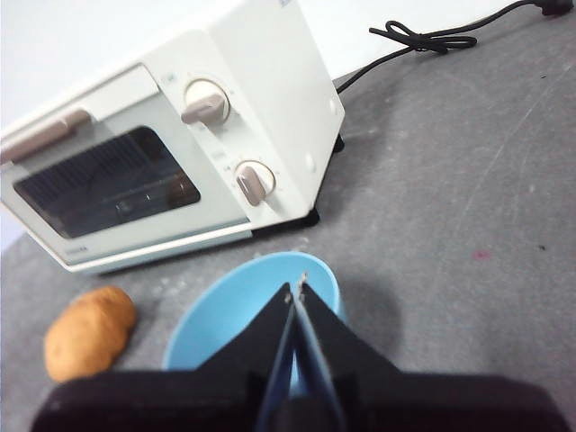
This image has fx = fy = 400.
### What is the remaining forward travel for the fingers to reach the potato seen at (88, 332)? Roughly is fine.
Around 18 centimetres forward.

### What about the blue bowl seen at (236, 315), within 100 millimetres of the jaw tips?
Nope.

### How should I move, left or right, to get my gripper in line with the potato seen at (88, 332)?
It's left for the potato seen at (88, 332).

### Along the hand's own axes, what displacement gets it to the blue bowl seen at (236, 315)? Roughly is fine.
It's 4 centimetres left, 11 centimetres down and 14 centimetres forward.

